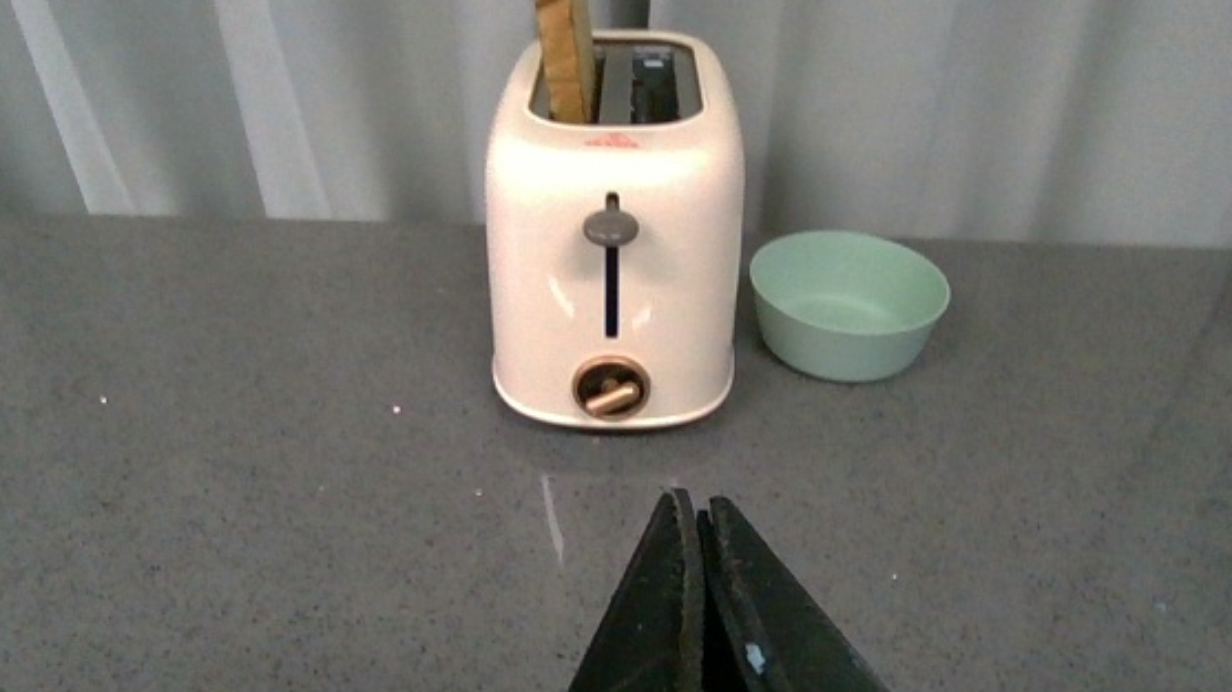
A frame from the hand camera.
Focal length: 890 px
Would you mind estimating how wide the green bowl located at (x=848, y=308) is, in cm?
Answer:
~11.4 centimetres
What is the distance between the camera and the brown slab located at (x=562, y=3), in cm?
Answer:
~42.9 centimetres
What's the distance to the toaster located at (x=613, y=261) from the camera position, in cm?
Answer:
~41.0 centimetres
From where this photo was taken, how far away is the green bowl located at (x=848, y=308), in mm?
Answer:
~595 millimetres
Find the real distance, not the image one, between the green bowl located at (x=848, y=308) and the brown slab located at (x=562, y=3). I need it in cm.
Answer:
~28.6 centimetres
